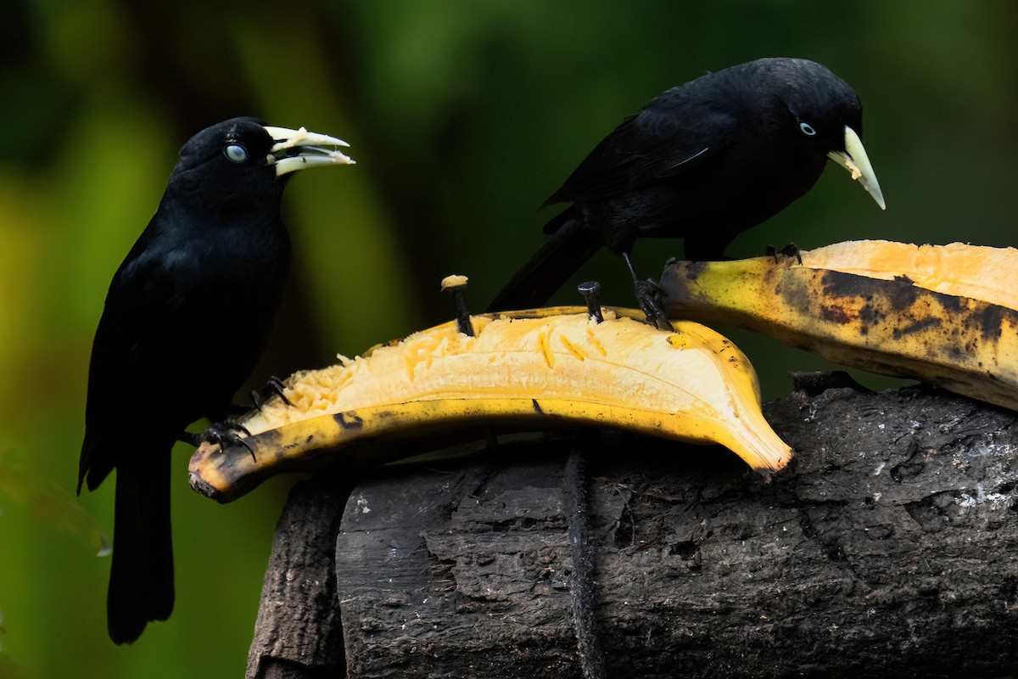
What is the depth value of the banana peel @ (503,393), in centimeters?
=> 60.5
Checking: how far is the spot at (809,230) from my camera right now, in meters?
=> 0.858
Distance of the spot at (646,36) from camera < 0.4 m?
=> No
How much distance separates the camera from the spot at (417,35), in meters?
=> 0.843
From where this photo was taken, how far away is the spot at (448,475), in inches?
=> 25.0
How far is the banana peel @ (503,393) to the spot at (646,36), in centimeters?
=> 32.5
